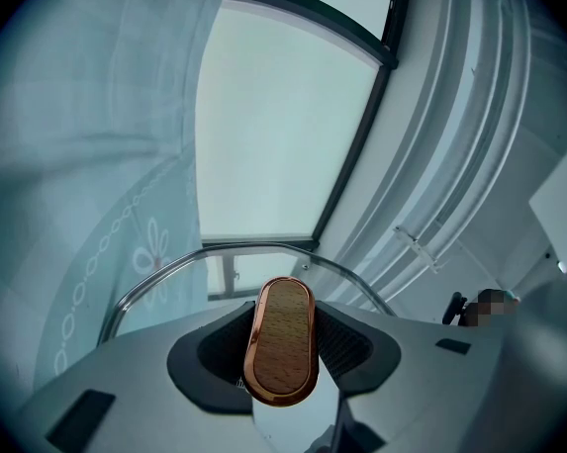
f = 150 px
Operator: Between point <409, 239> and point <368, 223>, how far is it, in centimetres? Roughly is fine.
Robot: Somewhere around 34 centimetres.
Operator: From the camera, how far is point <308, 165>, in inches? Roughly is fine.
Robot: Looks like 41 inches.
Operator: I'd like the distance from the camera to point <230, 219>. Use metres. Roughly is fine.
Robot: About 1.11 metres from the camera.
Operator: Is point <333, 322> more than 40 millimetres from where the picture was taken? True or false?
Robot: True.
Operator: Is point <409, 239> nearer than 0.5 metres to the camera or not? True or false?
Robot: False.
